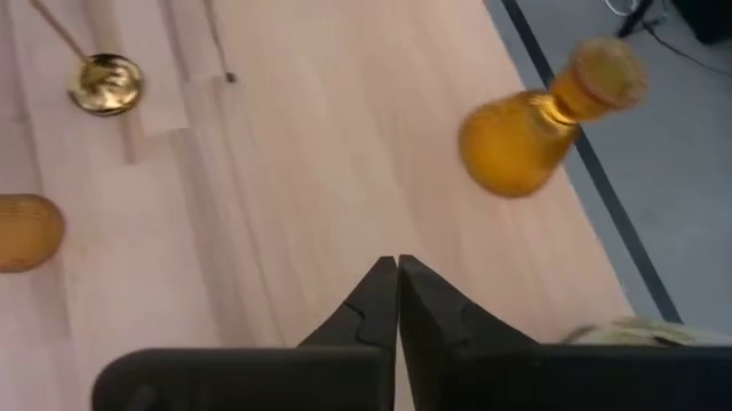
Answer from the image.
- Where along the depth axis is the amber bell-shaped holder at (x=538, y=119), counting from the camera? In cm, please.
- 20.5 centimeters
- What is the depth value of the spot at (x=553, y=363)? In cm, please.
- 3.5 centimeters
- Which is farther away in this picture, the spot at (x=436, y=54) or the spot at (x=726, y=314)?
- The spot at (x=726, y=314)
